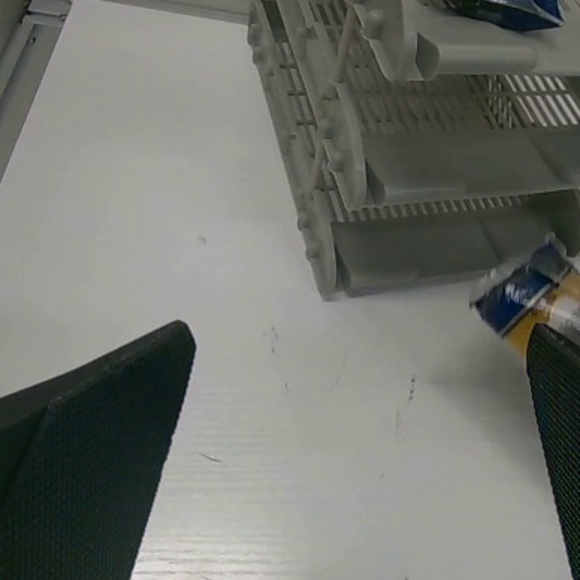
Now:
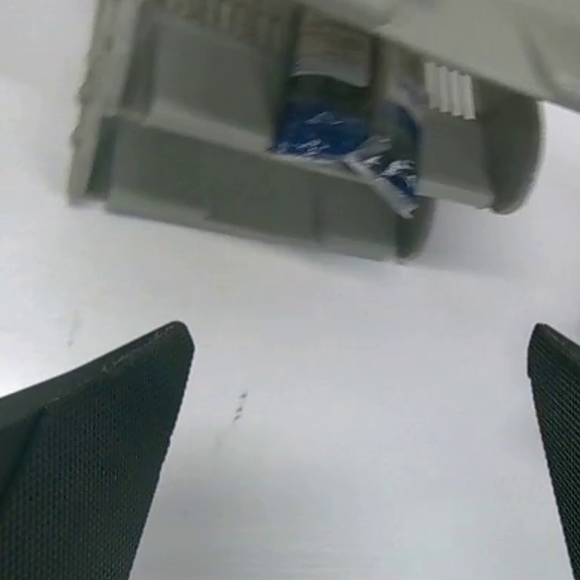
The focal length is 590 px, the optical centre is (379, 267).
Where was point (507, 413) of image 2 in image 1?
out of view
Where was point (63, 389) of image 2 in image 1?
on the gripper
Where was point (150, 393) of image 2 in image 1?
on the gripper
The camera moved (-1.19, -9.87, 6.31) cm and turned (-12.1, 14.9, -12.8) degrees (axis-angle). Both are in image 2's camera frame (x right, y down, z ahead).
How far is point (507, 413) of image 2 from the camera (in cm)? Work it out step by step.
In image 1: out of view, so can't triangulate
Depth: about 48.7 cm
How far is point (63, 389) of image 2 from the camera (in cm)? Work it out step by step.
In image 1: it moves with the camera, so can't triangulate
Depth: about 9.7 cm
